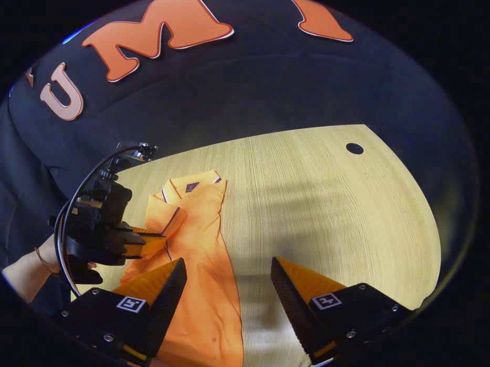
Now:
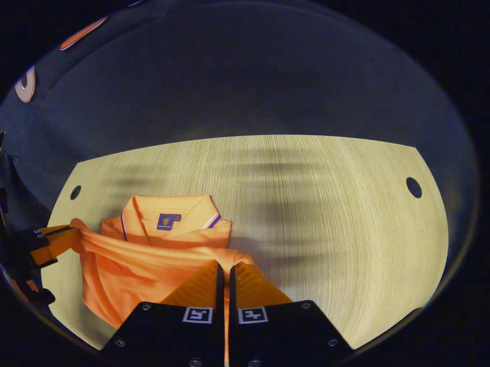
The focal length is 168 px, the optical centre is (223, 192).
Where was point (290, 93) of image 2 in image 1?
[248, 111]
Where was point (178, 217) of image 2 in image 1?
[198, 184]
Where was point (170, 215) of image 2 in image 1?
[193, 183]
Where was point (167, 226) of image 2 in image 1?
[192, 189]
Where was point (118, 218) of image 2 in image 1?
[160, 192]
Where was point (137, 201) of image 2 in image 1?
[172, 180]
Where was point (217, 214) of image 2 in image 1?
[219, 178]
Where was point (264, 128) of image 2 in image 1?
[242, 133]
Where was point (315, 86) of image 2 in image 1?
[260, 104]
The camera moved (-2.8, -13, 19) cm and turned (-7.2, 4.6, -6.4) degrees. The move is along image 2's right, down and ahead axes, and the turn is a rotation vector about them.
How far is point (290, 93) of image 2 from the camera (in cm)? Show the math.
Match in image 1: (248, 111)
Lens distortion: too large to triangulate
Depth by eye ≈ 18.9 cm
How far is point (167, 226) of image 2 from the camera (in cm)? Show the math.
Match in image 1: (192, 189)
Lens distortion: too large to triangulate
Depth by eye ≈ 23.5 cm
